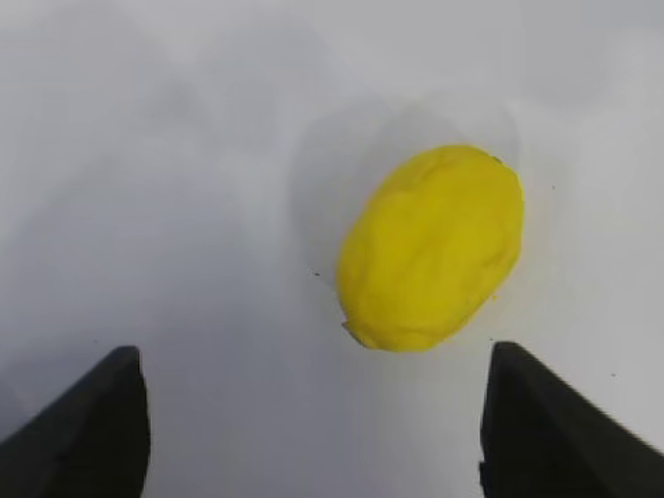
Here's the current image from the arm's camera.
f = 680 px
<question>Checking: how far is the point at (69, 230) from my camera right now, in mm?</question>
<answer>297 mm</answer>
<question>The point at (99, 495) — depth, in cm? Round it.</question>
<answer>10 cm</answer>
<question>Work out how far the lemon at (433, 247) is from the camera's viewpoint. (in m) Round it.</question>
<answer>0.20 m</answer>
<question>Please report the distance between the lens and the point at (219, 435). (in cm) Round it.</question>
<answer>27 cm</answer>
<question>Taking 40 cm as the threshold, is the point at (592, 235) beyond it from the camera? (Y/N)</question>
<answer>N</answer>
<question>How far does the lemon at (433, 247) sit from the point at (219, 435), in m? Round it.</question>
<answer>0.12 m</answer>
